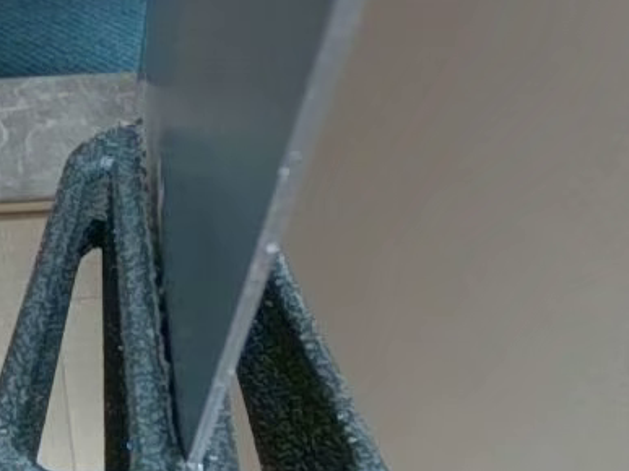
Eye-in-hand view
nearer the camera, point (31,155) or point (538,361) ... point (538,361)
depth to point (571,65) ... 36 cm
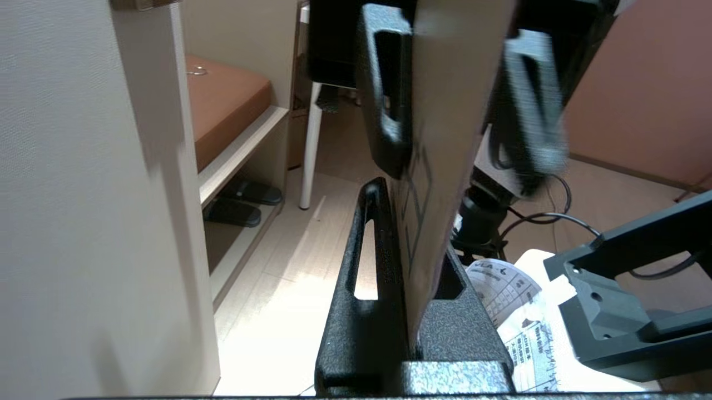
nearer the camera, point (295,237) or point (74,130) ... point (74,130)
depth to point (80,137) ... 30 cm
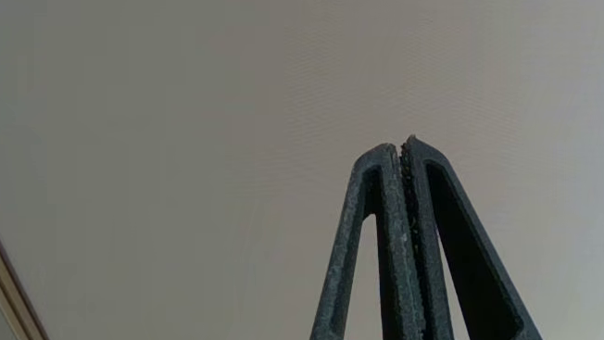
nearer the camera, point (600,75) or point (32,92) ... point (600,75)
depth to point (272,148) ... 55 cm
